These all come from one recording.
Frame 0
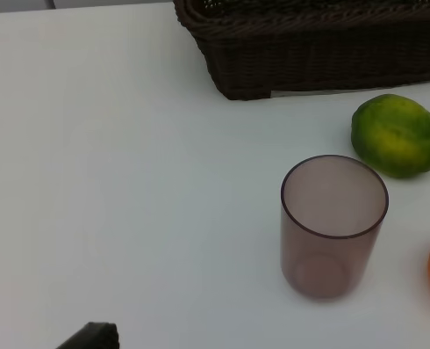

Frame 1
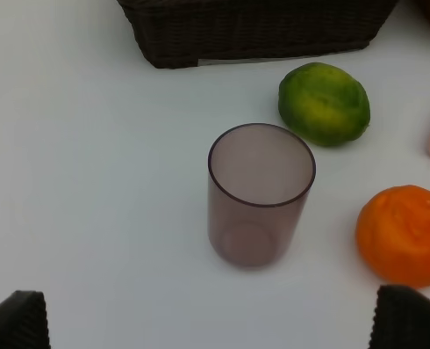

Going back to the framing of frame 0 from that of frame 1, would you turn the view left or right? Left
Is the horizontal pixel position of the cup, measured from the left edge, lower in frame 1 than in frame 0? Yes
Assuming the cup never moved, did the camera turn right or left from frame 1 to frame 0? Left
